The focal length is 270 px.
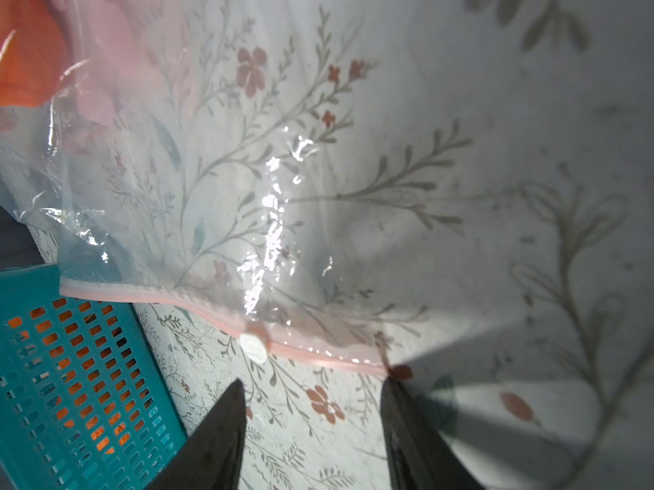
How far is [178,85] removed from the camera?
115mm

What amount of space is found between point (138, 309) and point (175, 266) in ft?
0.409

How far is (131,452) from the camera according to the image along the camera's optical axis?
0.807 feet

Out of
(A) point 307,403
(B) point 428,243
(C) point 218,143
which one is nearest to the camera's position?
(B) point 428,243

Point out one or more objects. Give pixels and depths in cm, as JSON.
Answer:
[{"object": "white slider", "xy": [253, 345], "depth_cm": 14.6}]

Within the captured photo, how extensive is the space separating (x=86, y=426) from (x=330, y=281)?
263 millimetres

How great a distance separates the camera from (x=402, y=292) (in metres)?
0.083

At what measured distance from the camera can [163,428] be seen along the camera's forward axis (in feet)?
0.889

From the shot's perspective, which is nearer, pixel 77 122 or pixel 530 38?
pixel 530 38

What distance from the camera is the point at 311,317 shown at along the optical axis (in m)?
0.112

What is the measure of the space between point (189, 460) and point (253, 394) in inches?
4.46

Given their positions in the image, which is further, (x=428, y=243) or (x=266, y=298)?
(x=266, y=298)

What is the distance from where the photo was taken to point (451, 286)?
0.242ft

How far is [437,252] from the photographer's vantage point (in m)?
0.073

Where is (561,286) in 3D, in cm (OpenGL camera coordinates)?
(5.0, -0.8, -6.0)

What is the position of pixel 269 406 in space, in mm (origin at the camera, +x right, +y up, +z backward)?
(-34, -88, -160)

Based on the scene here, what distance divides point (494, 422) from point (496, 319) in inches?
1.23

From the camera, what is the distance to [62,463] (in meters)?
0.203
